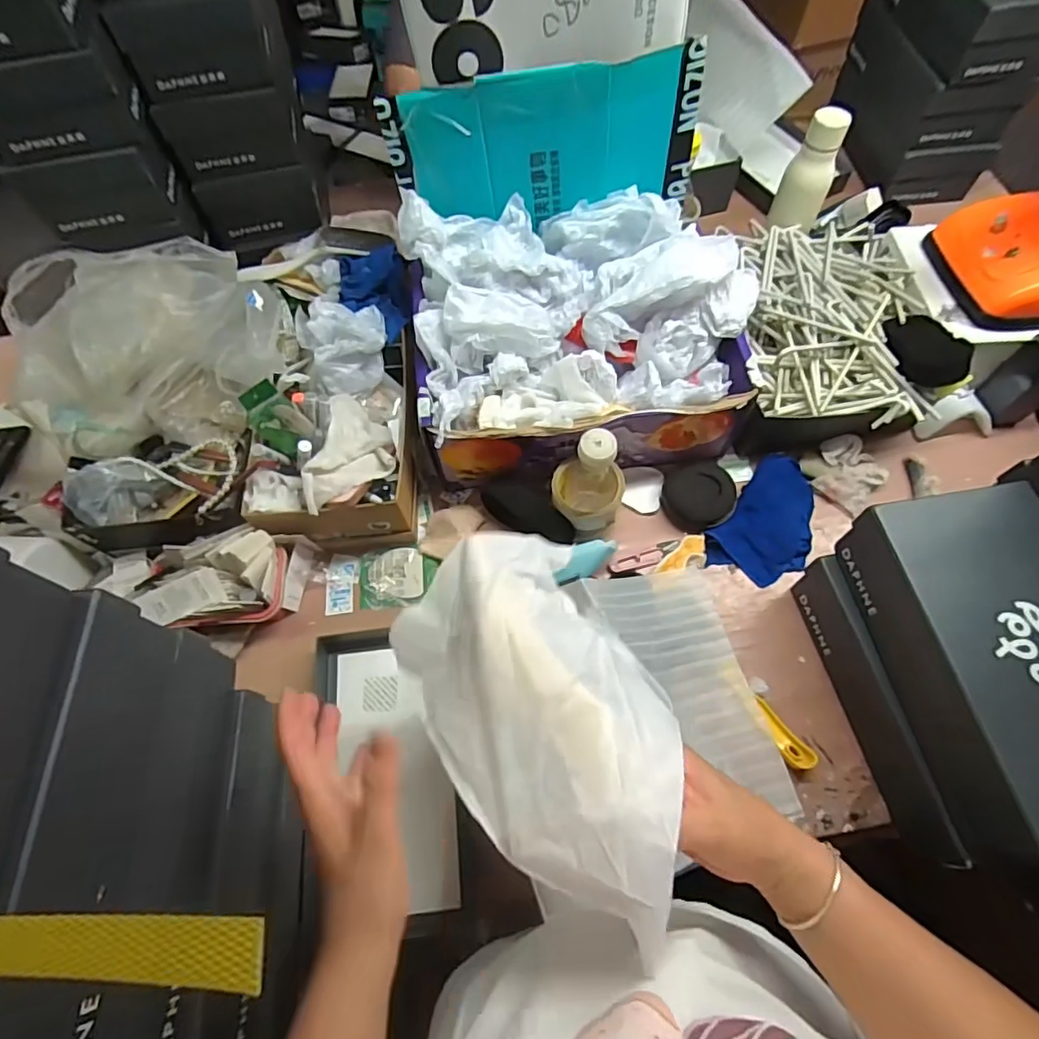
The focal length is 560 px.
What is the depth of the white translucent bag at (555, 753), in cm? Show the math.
Edge pixels: (439, 569), (669, 918)
Actual span: about 28.3 cm
Span in pixels = sqrt((669 - 439)^2 + (918 - 569)^2) = 418 px
Distance from the camera = focal length * actual span / span in pixels = 560 * 28.3 / 418 = 37.9 cm
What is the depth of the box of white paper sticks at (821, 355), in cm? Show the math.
Edge pixels: (798, 229), (798, 452)
Actual span: about 30.7 cm
Span in pixels = 452 - 229 = 223 px
Distance from the camera = focal length * actual span / span in pixels = 560 * 30.7 / 223 = 77.1 cm
